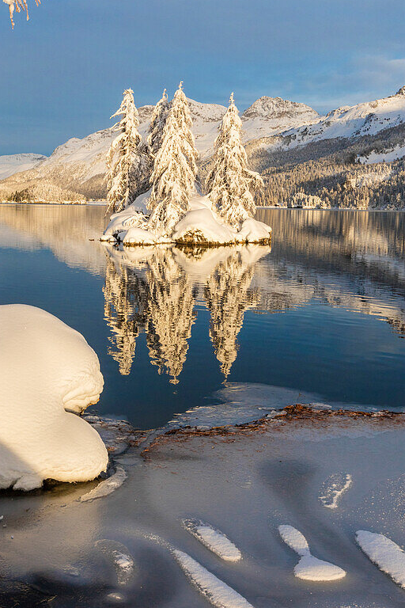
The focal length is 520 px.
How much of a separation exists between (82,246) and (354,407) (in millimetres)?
35820

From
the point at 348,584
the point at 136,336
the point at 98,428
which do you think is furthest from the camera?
the point at 136,336

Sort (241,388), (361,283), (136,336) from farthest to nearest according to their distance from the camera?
(361,283) → (136,336) → (241,388)

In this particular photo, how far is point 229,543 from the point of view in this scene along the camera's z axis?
686cm

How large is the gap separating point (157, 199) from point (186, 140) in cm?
591

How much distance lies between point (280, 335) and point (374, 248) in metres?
32.9

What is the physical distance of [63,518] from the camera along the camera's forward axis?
23.8ft

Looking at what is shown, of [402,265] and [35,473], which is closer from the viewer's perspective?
[35,473]

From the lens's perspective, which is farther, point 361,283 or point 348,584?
point 361,283

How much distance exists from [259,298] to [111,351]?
10.5 metres

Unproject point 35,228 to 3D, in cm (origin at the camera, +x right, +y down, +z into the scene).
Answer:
(-2111, -955, 6399)

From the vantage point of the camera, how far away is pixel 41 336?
32.6 ft

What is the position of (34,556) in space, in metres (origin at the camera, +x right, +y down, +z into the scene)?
(-2.06, 3.06, 6.48)

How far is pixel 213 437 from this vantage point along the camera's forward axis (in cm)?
1025

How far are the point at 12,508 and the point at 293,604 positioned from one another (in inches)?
157

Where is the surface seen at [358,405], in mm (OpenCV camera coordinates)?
(3636, 2349, 12644)

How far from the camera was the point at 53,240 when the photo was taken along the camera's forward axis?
50.0m

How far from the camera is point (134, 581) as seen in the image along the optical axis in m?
6.10

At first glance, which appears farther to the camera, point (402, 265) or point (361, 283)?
point (402, 265)

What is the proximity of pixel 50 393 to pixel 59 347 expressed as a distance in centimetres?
122

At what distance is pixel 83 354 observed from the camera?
10.4 m

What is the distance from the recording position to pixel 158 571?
20.6 ft

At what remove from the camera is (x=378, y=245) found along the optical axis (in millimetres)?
52350
